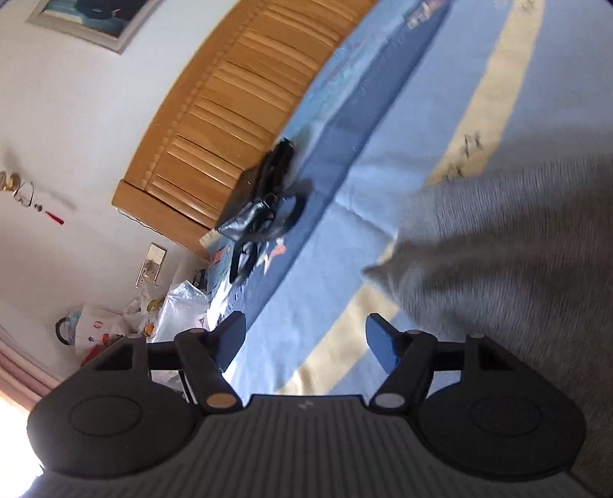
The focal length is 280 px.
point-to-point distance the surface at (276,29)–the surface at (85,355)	1717 mm.
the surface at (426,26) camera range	388 mm.
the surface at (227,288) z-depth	739 mm.
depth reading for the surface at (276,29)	944 mm.
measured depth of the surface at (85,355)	988 mm.
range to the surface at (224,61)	958 mm.
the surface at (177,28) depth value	954 mm.
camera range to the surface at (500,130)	177 mm.
